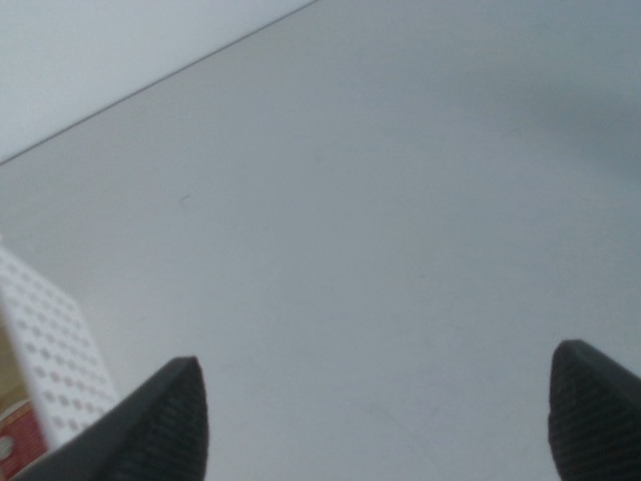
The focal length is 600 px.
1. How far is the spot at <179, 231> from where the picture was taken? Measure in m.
0.511 m.
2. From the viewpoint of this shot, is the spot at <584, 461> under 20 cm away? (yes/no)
Yes.
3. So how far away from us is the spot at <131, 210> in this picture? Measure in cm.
52.6 cm.
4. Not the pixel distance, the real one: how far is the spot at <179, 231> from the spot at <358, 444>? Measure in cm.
22.5 cm.
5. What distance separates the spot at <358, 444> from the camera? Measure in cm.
42.3 cm.
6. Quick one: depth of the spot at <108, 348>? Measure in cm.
48.0 cm.
